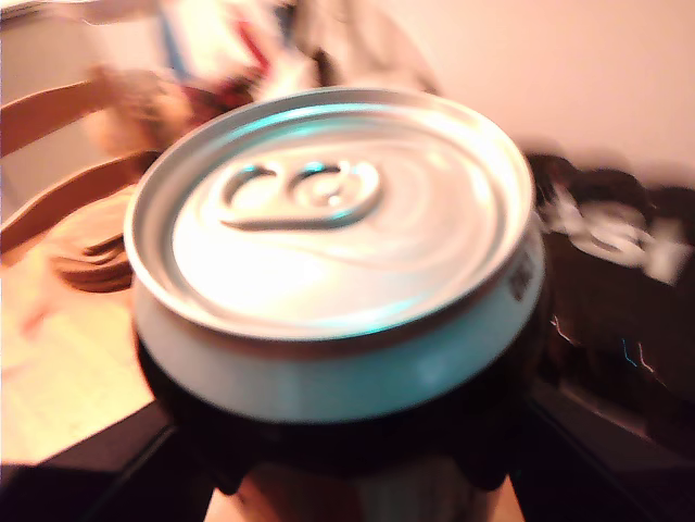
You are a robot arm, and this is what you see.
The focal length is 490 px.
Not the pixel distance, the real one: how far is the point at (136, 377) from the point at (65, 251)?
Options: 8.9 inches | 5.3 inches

8.9 inches

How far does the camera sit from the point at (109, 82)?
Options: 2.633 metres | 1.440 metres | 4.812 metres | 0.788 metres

0.788 metres

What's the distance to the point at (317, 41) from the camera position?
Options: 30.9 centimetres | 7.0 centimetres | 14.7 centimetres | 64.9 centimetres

64.9 centimetres

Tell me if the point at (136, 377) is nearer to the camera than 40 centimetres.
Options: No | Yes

No

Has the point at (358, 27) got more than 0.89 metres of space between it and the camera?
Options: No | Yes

No

